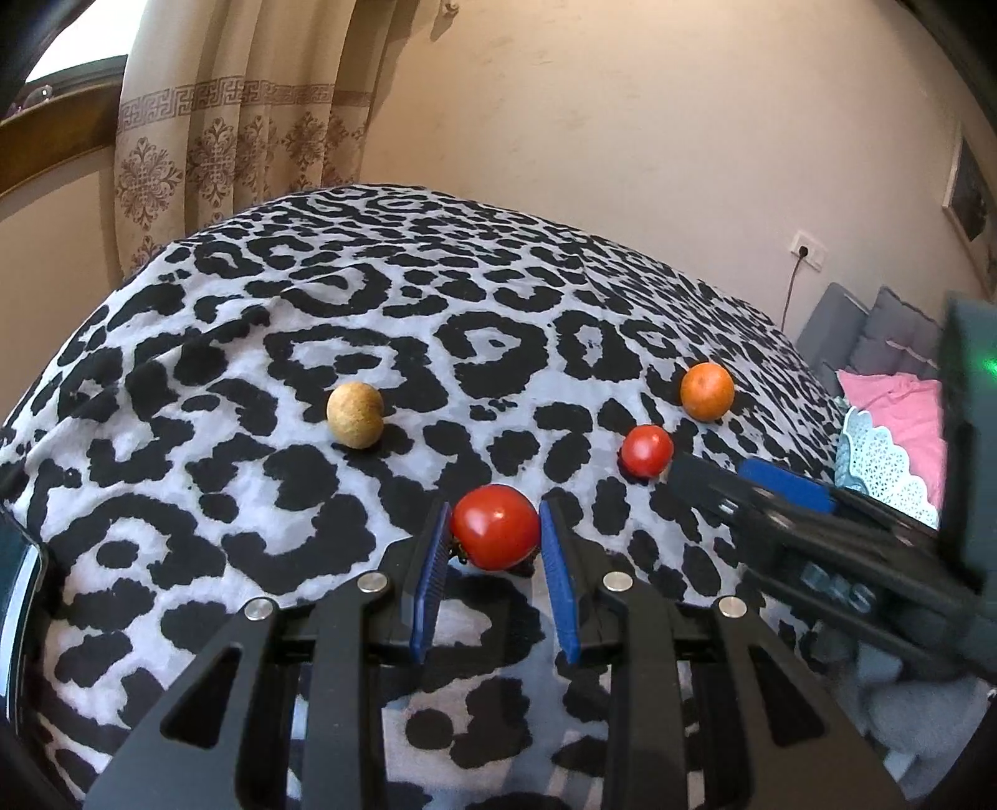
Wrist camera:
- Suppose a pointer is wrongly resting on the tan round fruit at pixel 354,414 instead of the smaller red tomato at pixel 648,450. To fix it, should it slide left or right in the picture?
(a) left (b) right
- b
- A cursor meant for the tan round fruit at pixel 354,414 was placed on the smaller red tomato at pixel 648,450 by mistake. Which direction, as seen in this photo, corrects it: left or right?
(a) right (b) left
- b
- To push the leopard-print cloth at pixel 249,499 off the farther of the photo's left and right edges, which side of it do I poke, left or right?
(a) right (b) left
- b
